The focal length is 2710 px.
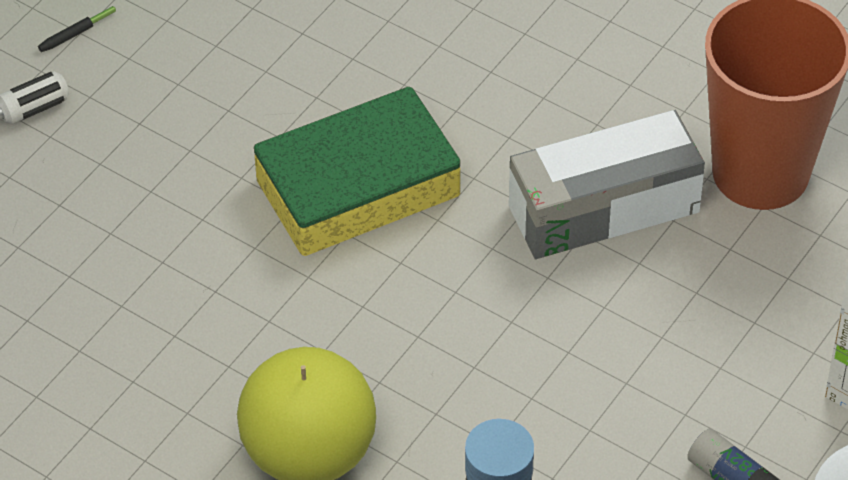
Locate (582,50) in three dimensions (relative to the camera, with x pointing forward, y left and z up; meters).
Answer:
(1.633, -0.095, 0.114)

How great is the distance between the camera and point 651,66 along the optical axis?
1.624 meters

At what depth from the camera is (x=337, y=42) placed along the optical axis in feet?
5.376

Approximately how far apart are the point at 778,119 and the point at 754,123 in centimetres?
1.4

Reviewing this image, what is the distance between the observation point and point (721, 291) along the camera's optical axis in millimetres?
1519

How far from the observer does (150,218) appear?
1.555 meters

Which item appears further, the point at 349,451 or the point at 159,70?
the point at 159,70

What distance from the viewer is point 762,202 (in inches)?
60.96

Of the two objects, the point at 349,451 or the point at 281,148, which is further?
the point at 281,148

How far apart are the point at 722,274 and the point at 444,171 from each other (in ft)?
0.548

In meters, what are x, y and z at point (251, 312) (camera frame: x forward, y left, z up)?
(1.512, 0.096, -0.040)

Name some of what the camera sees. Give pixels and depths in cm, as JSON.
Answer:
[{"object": "box", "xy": [605, 184], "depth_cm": 150.8}, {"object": "plug", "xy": [73, 30], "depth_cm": 163.8}]

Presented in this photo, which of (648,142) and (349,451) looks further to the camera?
(648,142)

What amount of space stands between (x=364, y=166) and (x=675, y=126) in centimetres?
17.7

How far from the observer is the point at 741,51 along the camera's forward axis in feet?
5.033

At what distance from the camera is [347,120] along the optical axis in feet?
5.110

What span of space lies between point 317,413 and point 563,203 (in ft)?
0.666

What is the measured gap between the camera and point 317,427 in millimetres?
1392
